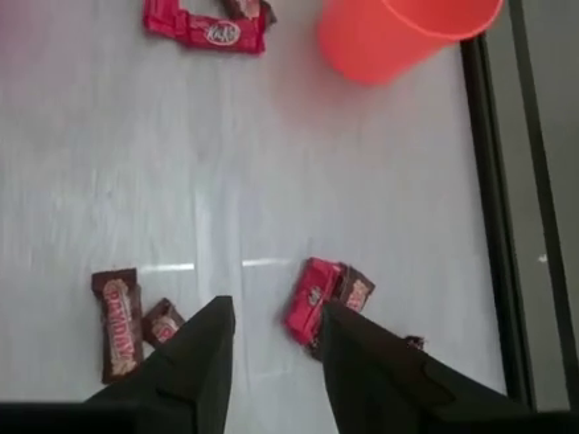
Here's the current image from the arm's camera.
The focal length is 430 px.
Consider the dark brown bar near <118, 323>. Is the red bar near <312, 299> to its right or its left in the image? Return JSON.
Answer: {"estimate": "right"}
Moving forward 44 centimeters, would the gripper's fingertips stop short of the dark brown bar near <118, 323>? Return JSON.
Answer: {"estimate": false}
To narrow the gap to the dark brown bar near <118, 323>, which vertical direction should the gripper move in the picture? Return JSON.
Answer: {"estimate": "down"}
